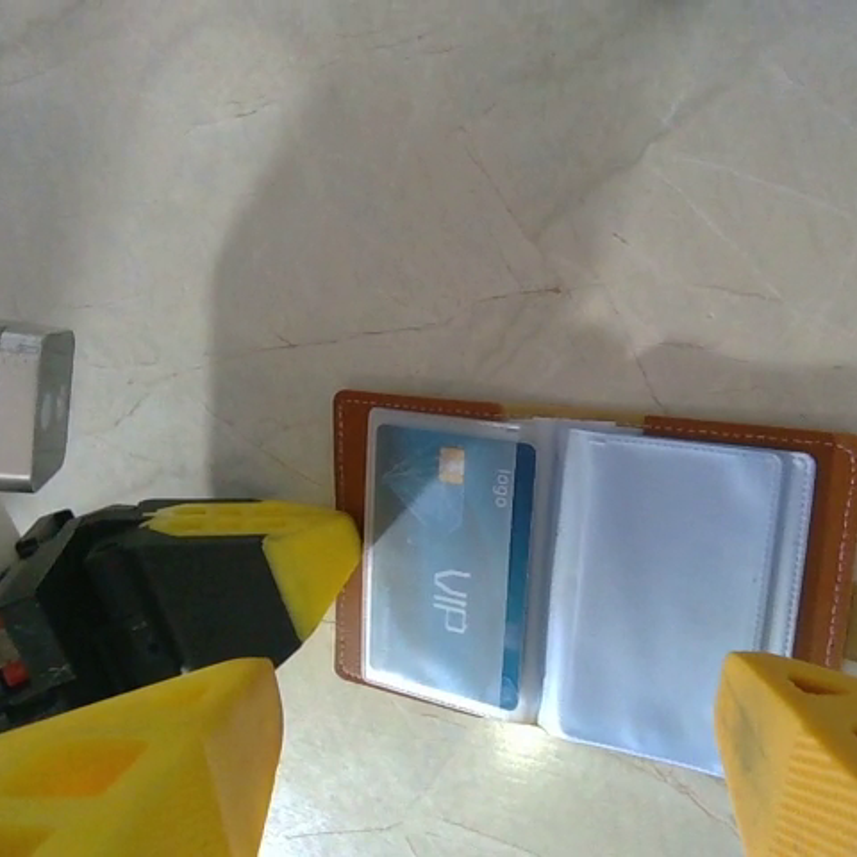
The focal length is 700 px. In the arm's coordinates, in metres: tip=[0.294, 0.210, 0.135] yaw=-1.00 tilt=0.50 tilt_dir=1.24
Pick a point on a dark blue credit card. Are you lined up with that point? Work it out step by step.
Dark blue credit card: at (450, 513)
Going straight down, the gripper lands at: (621, 525)
Gap right in the picture ~ -0.052 m
Gap up in the picture ~ 0.001 m
Picture right, in the arm's axes = (cos(yaw), sin(yaw)) = (cos(-1.00), sin(-1.00)) = (0.540, -0.841)
Picture up, in the arm's axes = (-sin(yaw), cos(yaw)) = (0.841, 0.540)
Move = gap right * picture right + gap up * picture up = -0.052 * (0.540, -0.841) + 0.001 * (0.841, 0.540) = (-0.027, 0.044) m
New position = tip + move = (0.294, 0.210) + (-0.027, 0.044) = (0.267, 0.254) m
Length of the move = sqrt((-0.027)**2 + 0.044**2) = 0.052 m
Lined up (within 0.02 m)? 0.052 >= 0.02, so no
